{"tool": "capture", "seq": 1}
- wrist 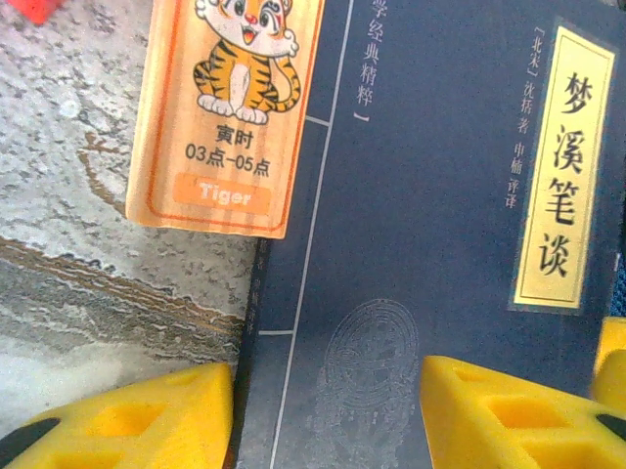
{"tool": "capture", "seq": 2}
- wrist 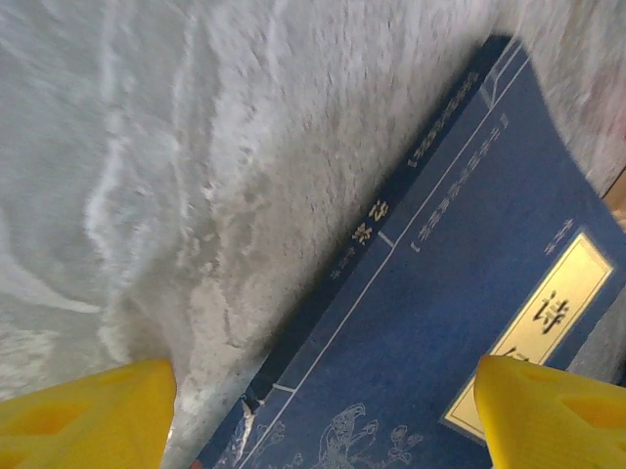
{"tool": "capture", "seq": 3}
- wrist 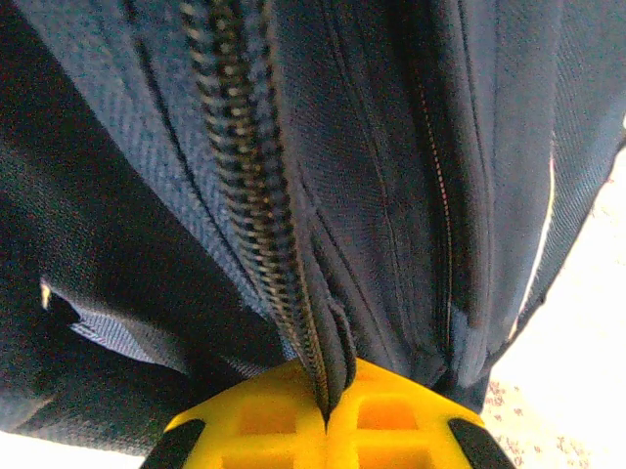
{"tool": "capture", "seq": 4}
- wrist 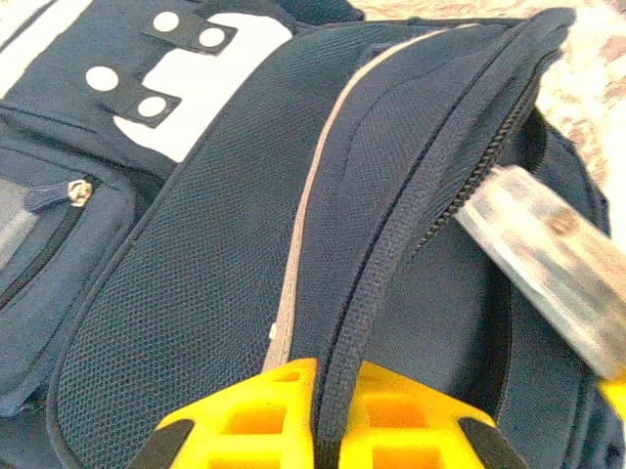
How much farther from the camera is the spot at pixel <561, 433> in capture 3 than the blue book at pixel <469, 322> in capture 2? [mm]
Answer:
416 millimeters.
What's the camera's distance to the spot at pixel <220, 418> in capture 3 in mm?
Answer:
64 millimeters.
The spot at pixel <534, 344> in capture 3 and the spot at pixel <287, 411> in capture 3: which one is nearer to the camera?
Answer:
The spot at pixel <287, 411> in capture 3.
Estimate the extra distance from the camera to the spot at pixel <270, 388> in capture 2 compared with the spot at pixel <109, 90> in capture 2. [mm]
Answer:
33 millimeters.
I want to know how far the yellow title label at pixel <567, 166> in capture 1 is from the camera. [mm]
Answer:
130 millimeters.
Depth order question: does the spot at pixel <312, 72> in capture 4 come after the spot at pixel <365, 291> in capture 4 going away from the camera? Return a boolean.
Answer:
True
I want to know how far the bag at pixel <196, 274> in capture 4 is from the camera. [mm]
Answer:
133 millimeters.
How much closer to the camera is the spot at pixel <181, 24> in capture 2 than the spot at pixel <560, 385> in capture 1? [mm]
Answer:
67 millimeters.
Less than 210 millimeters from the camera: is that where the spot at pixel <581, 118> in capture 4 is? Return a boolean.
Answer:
False
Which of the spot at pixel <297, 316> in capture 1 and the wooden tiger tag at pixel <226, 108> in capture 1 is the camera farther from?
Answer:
The spot at pixel <297, 316> in capture 1.
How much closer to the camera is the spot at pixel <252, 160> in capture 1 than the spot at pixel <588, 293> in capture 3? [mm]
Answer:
521 millimeters.
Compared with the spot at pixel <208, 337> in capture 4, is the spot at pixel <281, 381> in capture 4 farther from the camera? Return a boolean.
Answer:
False
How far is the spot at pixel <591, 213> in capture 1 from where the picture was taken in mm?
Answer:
136 millimeters.
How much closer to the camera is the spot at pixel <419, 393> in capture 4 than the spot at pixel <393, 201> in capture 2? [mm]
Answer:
34 millimeters.
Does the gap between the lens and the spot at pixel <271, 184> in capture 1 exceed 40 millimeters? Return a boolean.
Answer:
True
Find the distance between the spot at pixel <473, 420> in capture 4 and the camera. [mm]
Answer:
62 millimeters.
